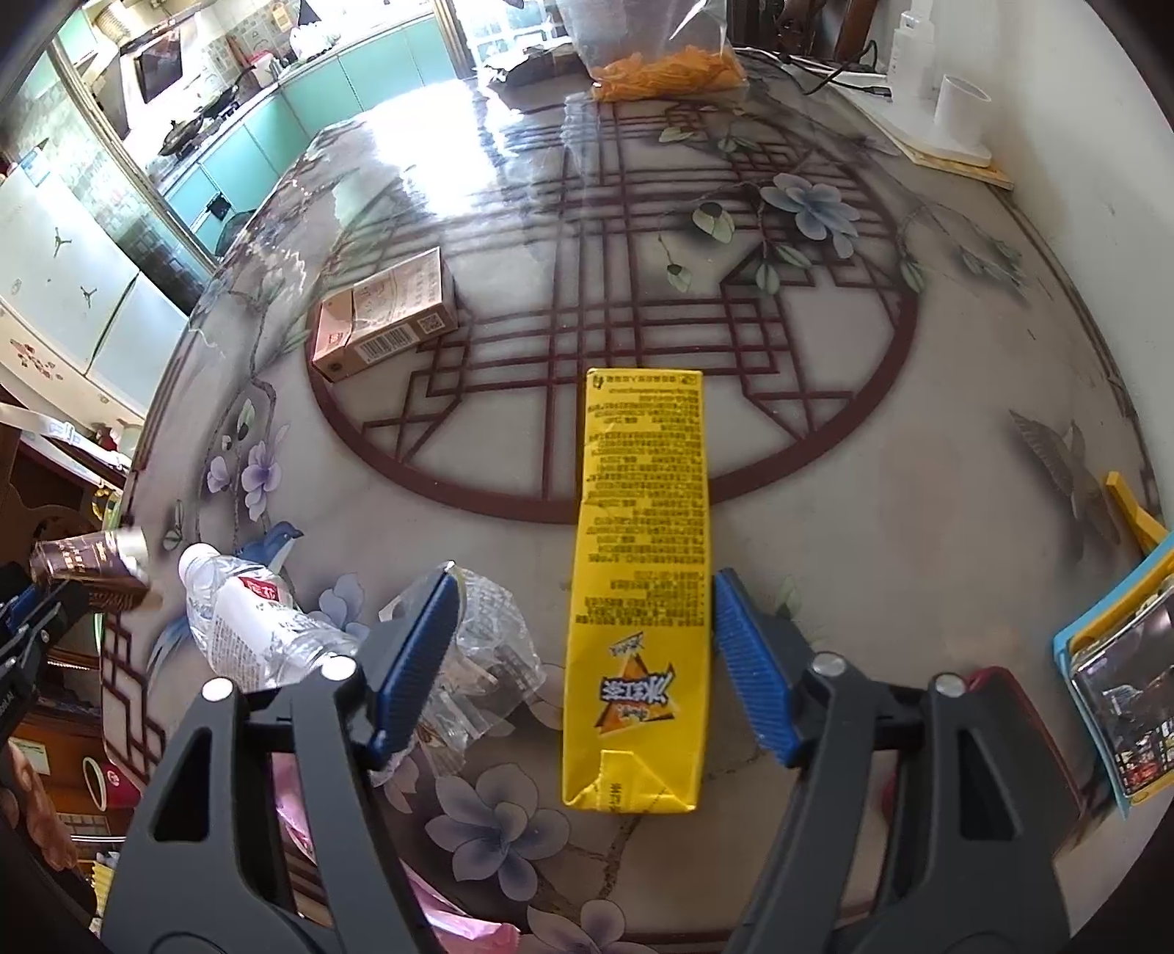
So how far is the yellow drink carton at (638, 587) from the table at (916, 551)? About 13.6 centimetres apart.
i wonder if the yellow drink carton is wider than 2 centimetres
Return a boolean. true
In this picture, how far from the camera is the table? I'd say 15.4 centimetres.
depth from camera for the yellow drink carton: 11.3 centimetres, roughly.
